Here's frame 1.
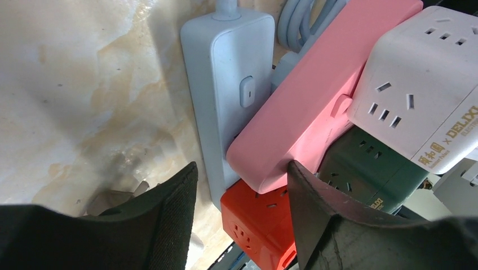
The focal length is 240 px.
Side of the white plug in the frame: right.
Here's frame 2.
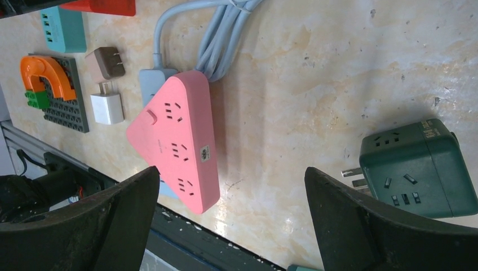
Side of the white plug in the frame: left.
